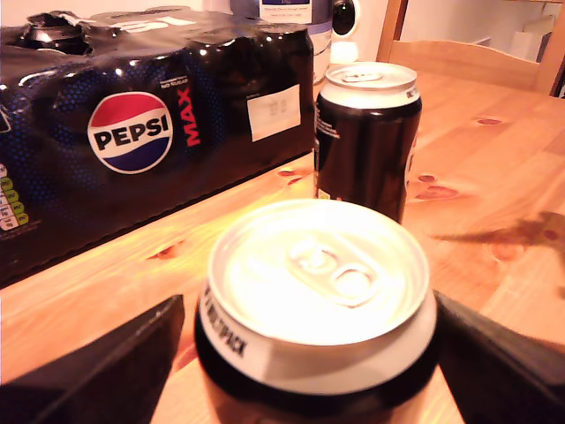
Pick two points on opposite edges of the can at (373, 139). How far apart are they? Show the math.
Actual size ~ 5.8 cm
Endpoints: (316, 129), (412, 146)
Size in pixels = sqrt((412 - 316)**2 + (146 - 129)**2) = 97 px
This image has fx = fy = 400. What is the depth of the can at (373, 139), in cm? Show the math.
Distance from the camera = focal length * actual size / size in pixels = 400 * 5.8 / 97 = 23.9 cm
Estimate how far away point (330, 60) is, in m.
0.64
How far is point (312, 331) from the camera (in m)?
0.08
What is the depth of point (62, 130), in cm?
24.4
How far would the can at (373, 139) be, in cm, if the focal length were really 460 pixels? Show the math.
Distance from the camera = focal length * actual size / size in pixels = 460 * 5.8 / 97 = 27.5 cm
